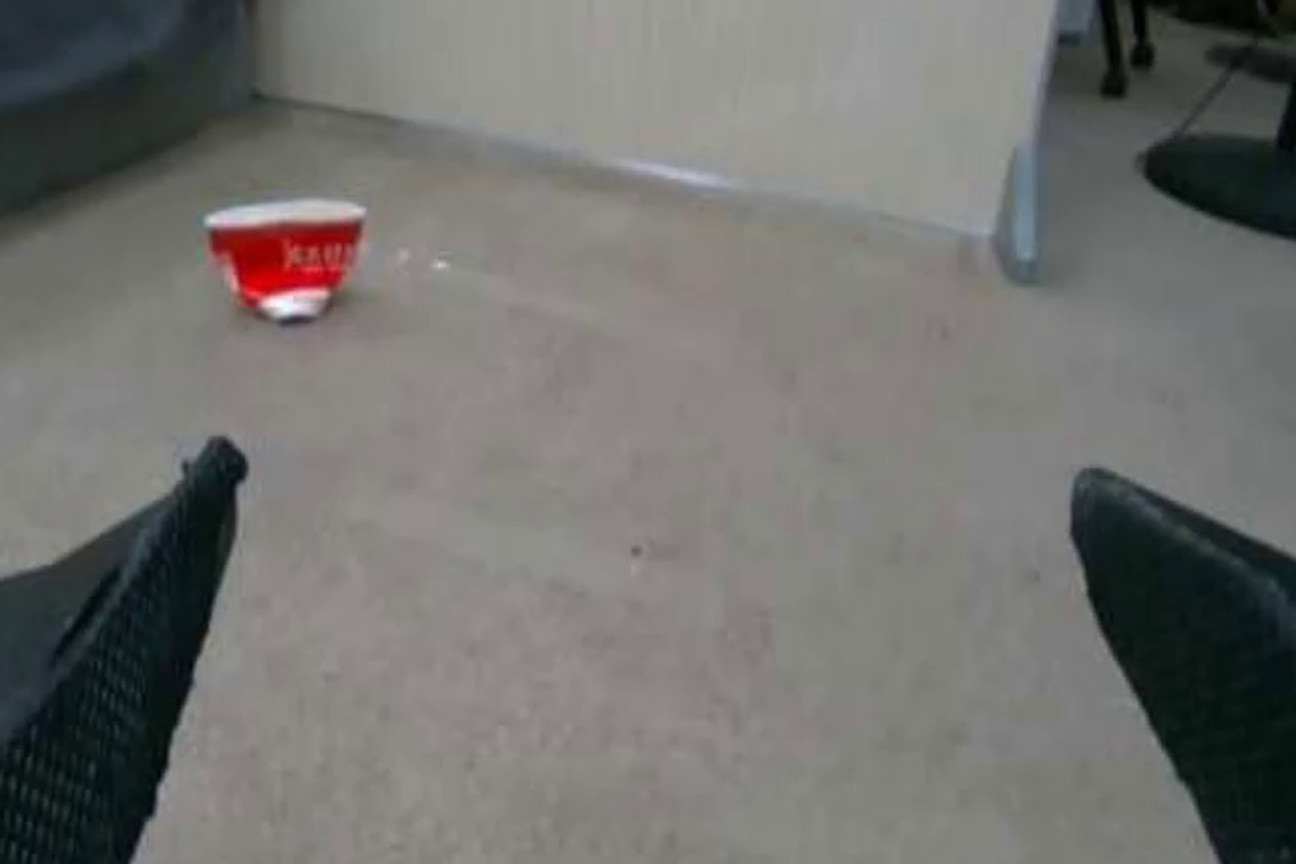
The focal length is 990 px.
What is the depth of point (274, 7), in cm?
154.1
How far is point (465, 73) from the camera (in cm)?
148.7
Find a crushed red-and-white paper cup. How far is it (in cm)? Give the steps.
Pixel: (286, 256)
Edge pixels: (216, 261), (356, 261)
Size in the image = 356 - 216 = 140 px
True size ≈ 13.9 cm
Depth = focal length × true size / size in the image = 990 × 13.9 / 140 = 98.3 cm
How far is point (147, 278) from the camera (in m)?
1.066
